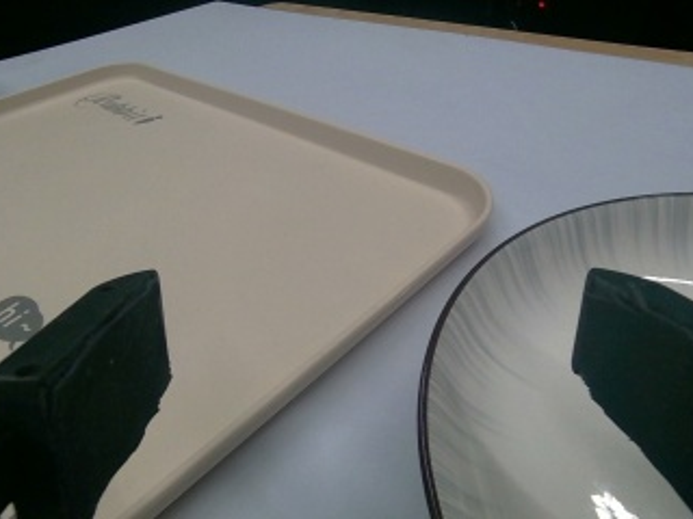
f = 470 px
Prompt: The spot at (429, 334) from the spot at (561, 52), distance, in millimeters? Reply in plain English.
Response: 306 mm or so.

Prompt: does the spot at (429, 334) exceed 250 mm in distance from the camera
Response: nope

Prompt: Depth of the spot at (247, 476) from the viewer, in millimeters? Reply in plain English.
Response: The depth is 130 mm.

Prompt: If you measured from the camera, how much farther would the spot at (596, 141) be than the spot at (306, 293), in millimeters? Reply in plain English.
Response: 81 mm.

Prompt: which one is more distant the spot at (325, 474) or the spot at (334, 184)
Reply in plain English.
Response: I'd go with the spot at (334, 184).

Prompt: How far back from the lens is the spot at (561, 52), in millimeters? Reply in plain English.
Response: Estimated at 367 mm.

